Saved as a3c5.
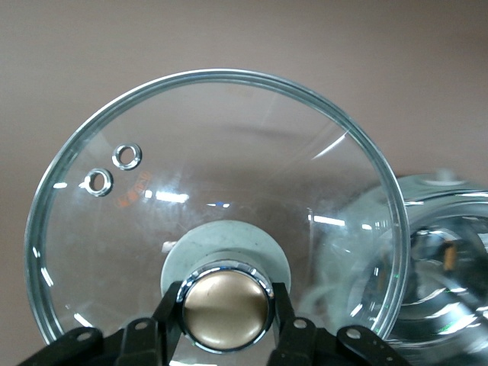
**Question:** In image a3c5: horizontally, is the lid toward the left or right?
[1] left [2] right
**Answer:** 1

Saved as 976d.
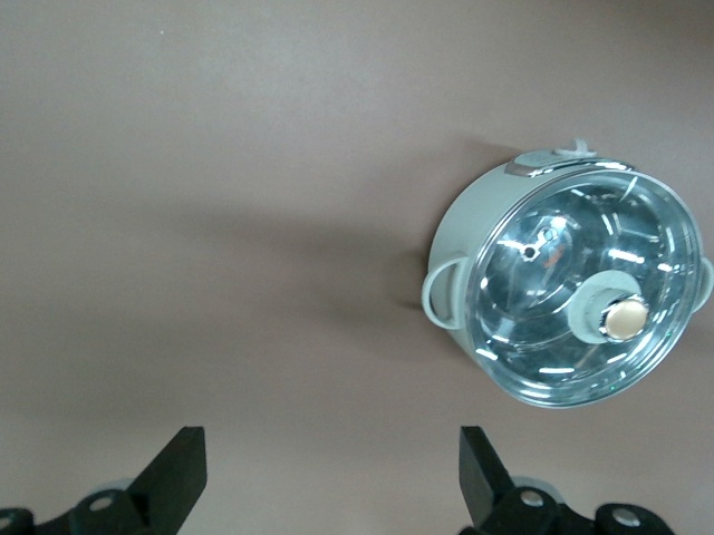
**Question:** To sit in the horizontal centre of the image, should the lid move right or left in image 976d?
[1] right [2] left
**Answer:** 2

